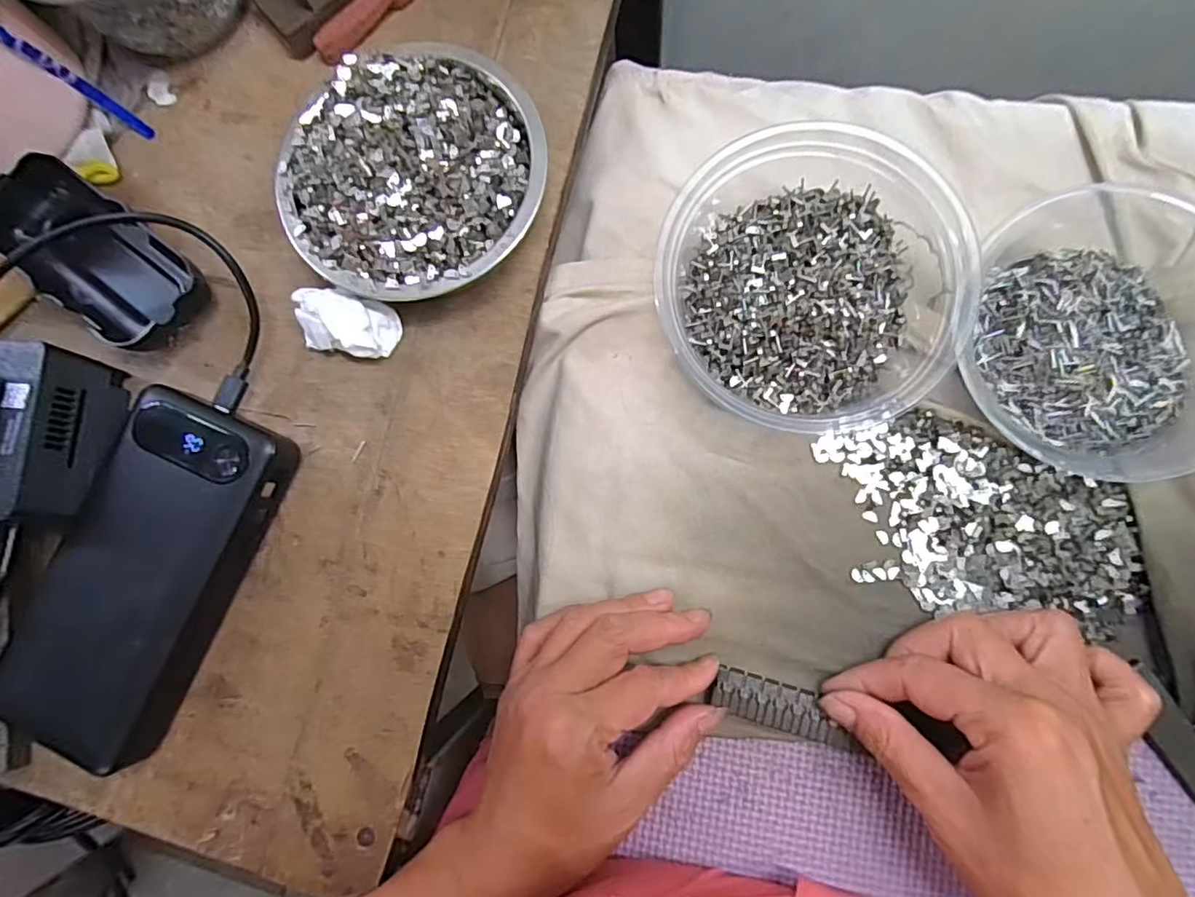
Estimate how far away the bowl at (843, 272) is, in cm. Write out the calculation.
Opposite edges: (654, 277), (980, 277)
Real span: about 15.1 cm
Span in the image = 980 - 654 = 326 px
Focal length: about 580 px
Distance from the camera = focal length * real span / span in the image = 580 * 15.1 / 326 = 26.9 cm
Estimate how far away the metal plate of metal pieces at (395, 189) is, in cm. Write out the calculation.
Opposite edges: (274, 172), (547, 172)
Real span: about 12.8 cm
Span in the image = 547 - 274 = 273 px
Distance from the camera = focal length * real span / span in the image = 580 * 12.8 / 273 = 27.2 cm
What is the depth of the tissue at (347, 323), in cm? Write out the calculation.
Opposite edges: (293, 313), (402, 333)
Real span: about 5.1 cm
Span in the image = sqrt((402 - 293)^2 + (333 - 313)^2) = 111 px
Distance from the camera = focal length * real span / span in the image = 580 * 5.1 / 111 = 26.6 cm
